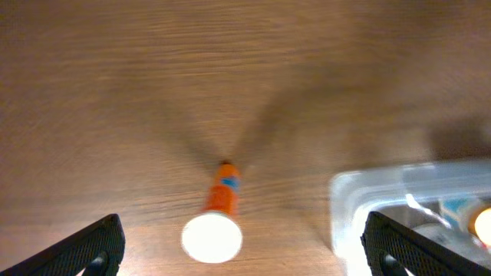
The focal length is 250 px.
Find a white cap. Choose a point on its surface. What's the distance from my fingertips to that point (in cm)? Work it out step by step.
Where the fingertips would meet: pixel (243, 226), depth ≈ 9.5 cm
White cap: pixel (212, 234), depth ≈ 16.3 cm
Ahead = object depth - fingertip depth = 16.3 - 9.5 = 6.8 cm
Right of the fingertips ≈ -2.2 cm
Down from the fingertips ≈ 2.9 cm
Total distance = √(ahead² + right² + down²) = √(6.8² + (-2.2)² + 2.9²) = 7.7 cm
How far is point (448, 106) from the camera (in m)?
0.28
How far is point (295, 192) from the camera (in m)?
0.30
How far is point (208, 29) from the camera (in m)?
0.28
